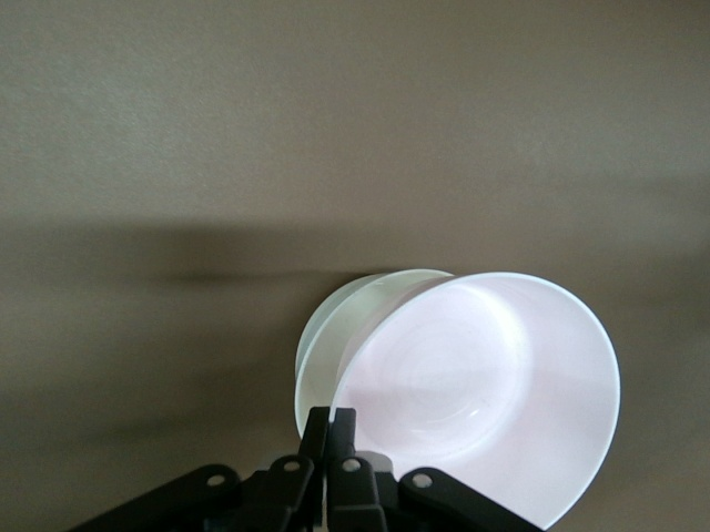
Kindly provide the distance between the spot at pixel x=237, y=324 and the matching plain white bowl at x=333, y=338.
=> Estimated: 5.2 cm.
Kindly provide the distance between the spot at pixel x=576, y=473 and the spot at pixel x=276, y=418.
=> Estimated: 15.1 cm.
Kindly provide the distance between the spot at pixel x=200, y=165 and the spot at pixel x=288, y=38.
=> Estimated: 7.5 cm.
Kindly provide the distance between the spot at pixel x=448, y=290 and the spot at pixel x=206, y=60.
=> Estimated: 15.3 cm.
